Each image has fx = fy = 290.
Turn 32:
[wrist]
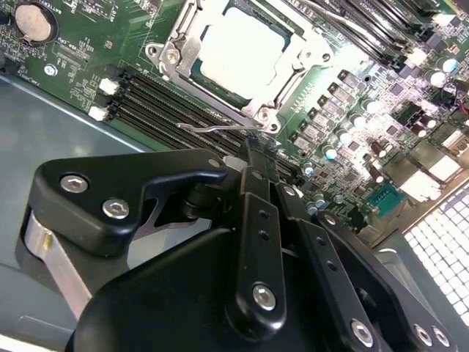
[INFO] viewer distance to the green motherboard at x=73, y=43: 18 centimeters
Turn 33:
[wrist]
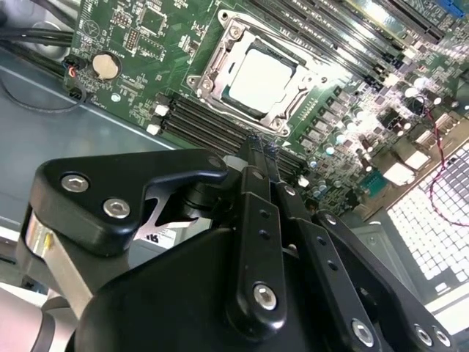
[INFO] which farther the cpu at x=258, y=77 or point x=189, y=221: The cpu at x=258, y=77
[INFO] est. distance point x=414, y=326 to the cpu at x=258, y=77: 20 centimeters
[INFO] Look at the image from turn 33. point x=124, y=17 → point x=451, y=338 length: 26 centimeters
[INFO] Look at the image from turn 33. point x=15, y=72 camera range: 24 centimeters
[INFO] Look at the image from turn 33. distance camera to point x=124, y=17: 22 centimeters
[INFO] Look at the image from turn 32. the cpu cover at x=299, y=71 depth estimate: 18 centimeters
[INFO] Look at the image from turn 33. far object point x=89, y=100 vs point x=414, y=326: Point x=89, y=100
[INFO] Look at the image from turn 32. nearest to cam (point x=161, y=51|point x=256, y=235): Point x=256, y=235
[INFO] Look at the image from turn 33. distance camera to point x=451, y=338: 8 centimeters
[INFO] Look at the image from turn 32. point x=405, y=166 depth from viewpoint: 20 centimeters
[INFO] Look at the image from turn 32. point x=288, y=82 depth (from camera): 19 centimeters
